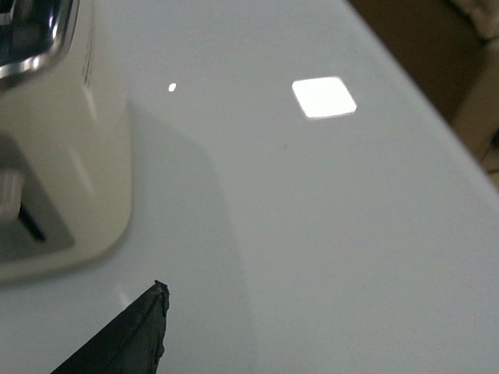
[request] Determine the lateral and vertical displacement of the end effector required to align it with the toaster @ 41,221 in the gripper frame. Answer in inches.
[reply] left 6.2 in; down 2.7 in
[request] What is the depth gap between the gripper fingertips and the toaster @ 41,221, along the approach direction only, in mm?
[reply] 133 mm
